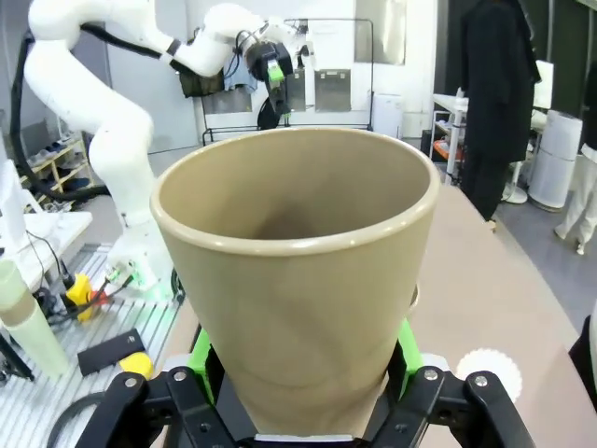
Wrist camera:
What's the depth of the coaster seen at x=492, y=359 in this frame? Use centimetres.

39 cm

What's farther from the viewpoint: pixel x=181, y=234 or pixel x=495, y=25?

Pixel x=495, y=25

Tell me how far into the scene pixel x=546, y=300 sits, measured from the camera. Use centimetres.

160 cm

depth of pixel x=229, y=340
Use centimetres.

9 cm

What is the depth value of pixel x=135, y=295? Use centimetres.

71 cm

How far away from the viewer does pixel x=100, y=59 sit? Use centimetres.

347 cm

Please give distance of pixel x=542, y=271 from pixel x=181, y=234. Use centimetres.

239 cm

I want to know how far pixel x=542, y=271 is from the camera. Use centimetres.

182 cm

